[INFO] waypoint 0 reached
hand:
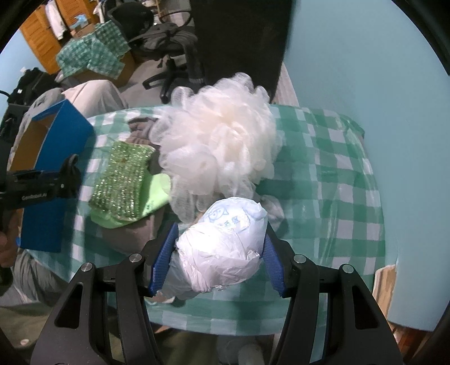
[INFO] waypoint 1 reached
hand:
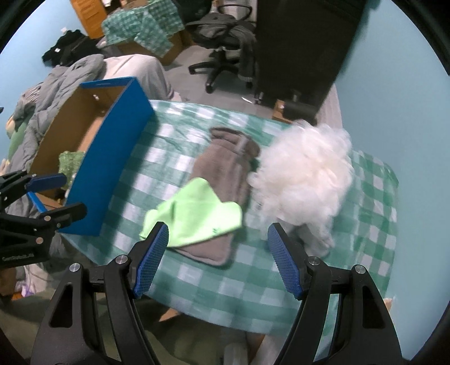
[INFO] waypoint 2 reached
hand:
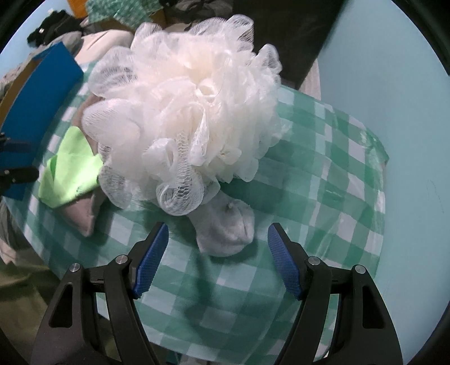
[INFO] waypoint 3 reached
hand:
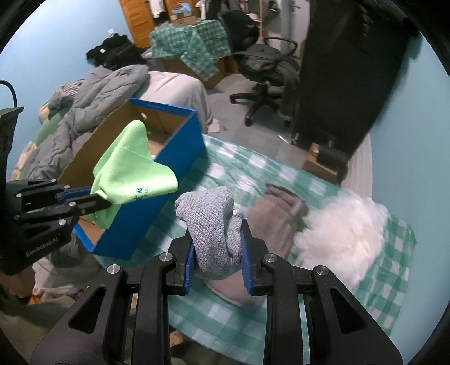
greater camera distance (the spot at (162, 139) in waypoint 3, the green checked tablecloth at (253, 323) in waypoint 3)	The spot at (162, 139) in waypoint 3
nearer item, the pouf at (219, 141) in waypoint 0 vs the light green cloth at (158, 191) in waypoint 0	The pouf
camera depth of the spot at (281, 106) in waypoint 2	21 cm
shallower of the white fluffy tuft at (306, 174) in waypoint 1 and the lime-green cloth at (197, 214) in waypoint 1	The white fluffy tuft
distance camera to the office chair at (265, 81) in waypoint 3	100 cm
